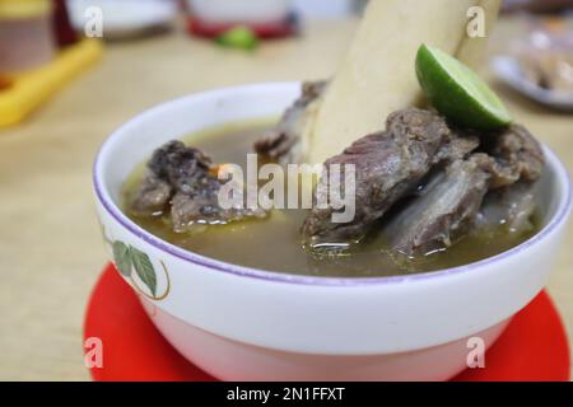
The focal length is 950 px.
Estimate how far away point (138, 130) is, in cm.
40.7
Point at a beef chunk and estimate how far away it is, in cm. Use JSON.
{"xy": [385, 172], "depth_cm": 33.3}
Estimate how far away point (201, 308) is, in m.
0.31
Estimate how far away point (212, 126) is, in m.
0.45
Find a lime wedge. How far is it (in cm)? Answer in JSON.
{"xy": [459, 90], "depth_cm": 33.5}
